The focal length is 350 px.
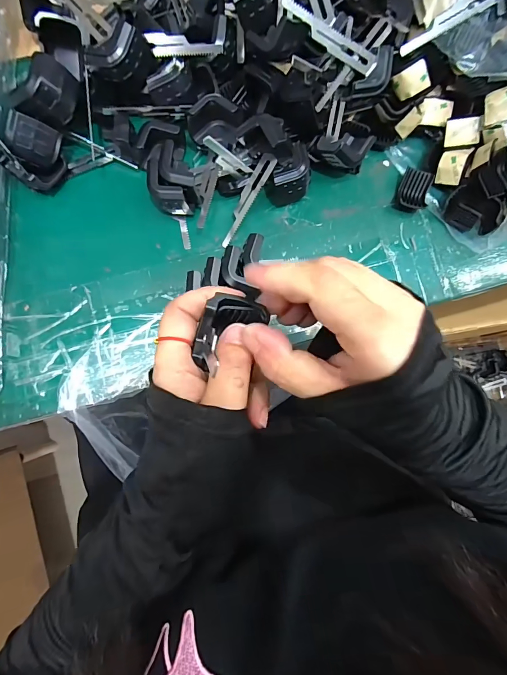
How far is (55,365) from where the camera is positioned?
0.941 ft

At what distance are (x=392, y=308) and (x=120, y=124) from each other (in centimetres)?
26.2

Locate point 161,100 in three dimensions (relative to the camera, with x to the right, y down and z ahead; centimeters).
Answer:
(-7.5, -19.3, 28.3)

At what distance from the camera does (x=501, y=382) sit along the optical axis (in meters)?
0.756

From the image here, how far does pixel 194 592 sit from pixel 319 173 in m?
0.338

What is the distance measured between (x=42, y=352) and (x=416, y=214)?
354 mm

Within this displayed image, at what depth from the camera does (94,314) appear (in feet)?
0.963

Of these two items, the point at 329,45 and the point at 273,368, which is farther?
the point at 329,45

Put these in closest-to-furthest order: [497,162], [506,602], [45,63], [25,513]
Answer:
[506,602]
[45,63]
[497,162]
[25,513]

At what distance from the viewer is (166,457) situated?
0.547ft

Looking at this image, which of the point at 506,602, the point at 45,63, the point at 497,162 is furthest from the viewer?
the point at 497,162

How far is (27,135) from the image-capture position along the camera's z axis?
0.262m

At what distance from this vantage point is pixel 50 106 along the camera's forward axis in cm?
25.9

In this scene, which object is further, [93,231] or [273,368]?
[93,231]

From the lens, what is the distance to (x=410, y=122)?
0.301 metres

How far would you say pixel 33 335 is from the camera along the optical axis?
0.939ft

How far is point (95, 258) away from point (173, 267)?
66 millimetres

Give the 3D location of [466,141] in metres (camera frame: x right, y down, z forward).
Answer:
(0.189, -0.173, 0.308)

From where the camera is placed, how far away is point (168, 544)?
0.178 m

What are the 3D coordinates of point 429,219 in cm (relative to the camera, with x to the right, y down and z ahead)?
(16.5, -11.0, 32.6)

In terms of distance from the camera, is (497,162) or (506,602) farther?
(497,162)

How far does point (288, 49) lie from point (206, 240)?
159 millimetres

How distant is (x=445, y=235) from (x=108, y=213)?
1.009 feet
